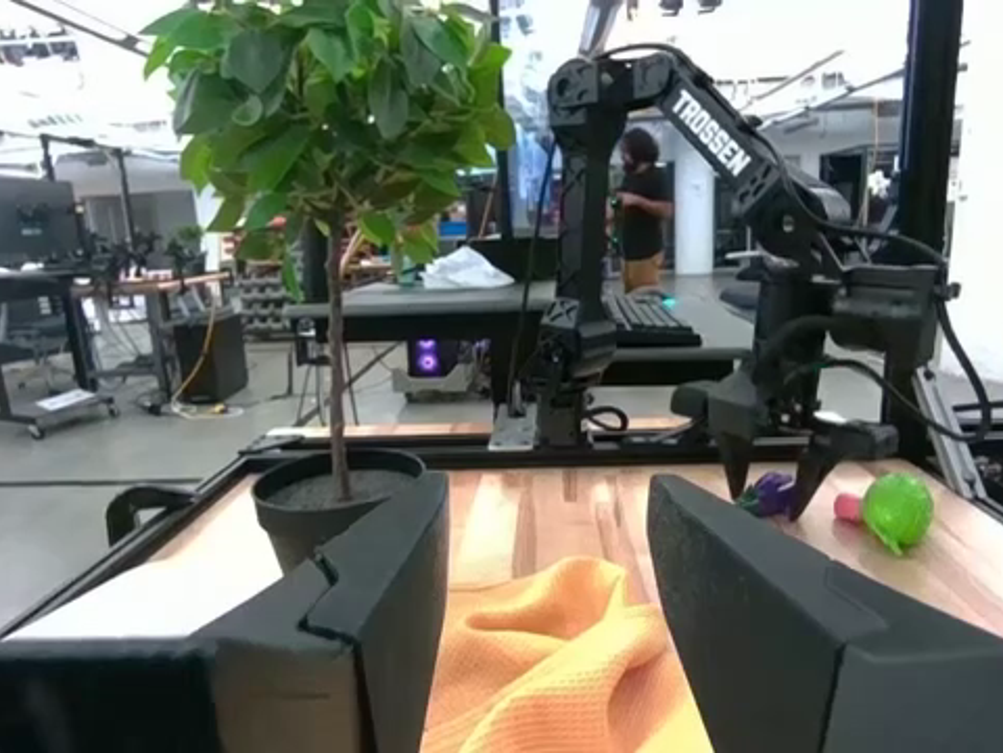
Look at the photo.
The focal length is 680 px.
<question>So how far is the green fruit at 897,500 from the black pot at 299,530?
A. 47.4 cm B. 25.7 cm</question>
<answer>A. 47.4 cm</answer>
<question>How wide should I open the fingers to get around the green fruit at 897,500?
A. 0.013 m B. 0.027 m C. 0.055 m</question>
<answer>C. 0.055 m</answer>
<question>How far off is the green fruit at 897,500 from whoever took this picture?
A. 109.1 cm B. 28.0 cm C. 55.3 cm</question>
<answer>C. 55.3 cm</answer>
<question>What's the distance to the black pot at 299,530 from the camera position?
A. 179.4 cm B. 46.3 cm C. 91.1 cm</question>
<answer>B. 46.3 cm</answer>
